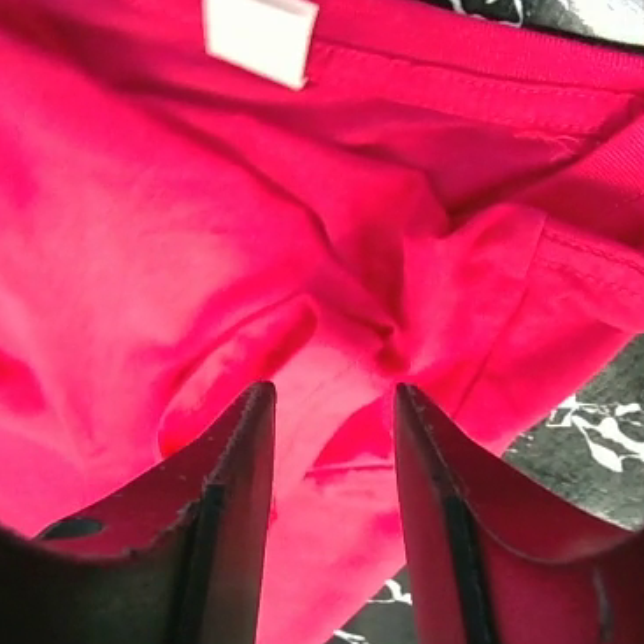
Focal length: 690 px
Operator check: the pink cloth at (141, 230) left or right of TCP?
Confirmed: left.
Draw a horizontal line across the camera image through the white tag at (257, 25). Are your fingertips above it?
No.
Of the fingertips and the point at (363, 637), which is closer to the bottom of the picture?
The point at (363, 637) is nearer the bottom of the picture than the fingertips.
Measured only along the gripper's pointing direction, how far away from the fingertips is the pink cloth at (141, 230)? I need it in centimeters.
That'd be 7.0 centimeters.
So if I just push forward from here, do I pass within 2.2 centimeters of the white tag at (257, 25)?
no
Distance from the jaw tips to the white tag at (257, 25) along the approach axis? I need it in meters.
It's 0.074 meters.
